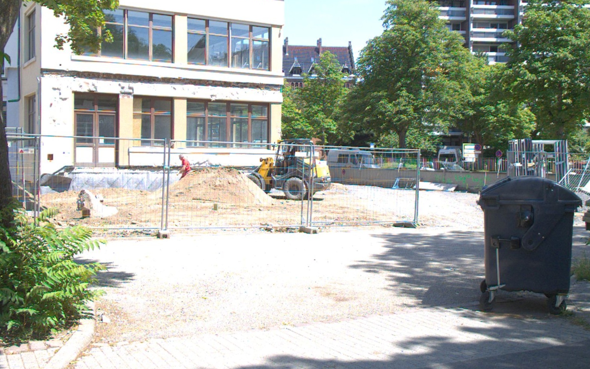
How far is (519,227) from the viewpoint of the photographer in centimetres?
719

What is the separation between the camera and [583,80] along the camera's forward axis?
115ft

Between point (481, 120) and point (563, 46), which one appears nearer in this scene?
point (563, 46)

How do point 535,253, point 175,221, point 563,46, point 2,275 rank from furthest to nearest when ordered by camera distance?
point 563,46 > point 175,221 > point 535,253 > point 2,275

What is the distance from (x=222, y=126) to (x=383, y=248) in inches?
1211

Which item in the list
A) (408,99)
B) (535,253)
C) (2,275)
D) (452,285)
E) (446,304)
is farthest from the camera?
(408,99)

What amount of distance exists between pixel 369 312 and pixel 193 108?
33.3 meters

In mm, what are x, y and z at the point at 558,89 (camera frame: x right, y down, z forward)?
(14177, -4913, 35384)

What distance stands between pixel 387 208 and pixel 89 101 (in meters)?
21.0

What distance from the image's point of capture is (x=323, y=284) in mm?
8671

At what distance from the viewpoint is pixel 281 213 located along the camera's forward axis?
20011 mm

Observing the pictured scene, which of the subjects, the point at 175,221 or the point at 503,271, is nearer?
the point at 503,271

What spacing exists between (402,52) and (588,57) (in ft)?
45.2

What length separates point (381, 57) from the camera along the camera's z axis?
4559 centimetres

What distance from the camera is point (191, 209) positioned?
20627mm

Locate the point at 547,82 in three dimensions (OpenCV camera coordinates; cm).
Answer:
(1447, -557, 3757)

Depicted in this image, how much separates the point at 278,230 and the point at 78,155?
63.0 ft

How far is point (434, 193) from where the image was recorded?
3373cm

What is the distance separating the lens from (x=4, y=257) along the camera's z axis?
18.9 feet

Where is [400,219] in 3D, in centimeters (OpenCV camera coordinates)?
(325, 103, 2031)

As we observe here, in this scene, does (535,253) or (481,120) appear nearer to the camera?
(535,253)

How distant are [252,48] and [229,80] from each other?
2.38 m

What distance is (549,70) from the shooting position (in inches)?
1384
